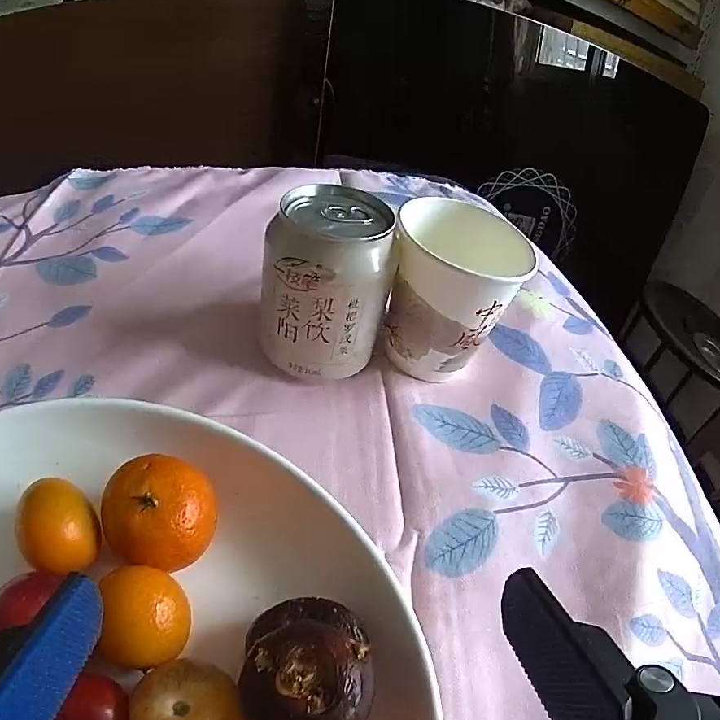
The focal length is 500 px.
Is it true or false that the dark fruit at pixel <307, 678> lies on the side of the paper cup opposite the left?
=> false
Rotating the picture 90 degrees counterclockwise, which would sit farther left, the paper cup or the dark fruit at pixel <307, 678>?
=> the paper cup
If a laser pointer's dot moved from the paper cup to the dark fruit at pixel <307, 678> on a screen displaying this picture, would it travel left or right?
=> left
If the camera focused exactly on the dark fruit at pixel <307, 678>, would the paper cup be blurred because it lies in front of the focus or behind the focus?
=> behind the focus
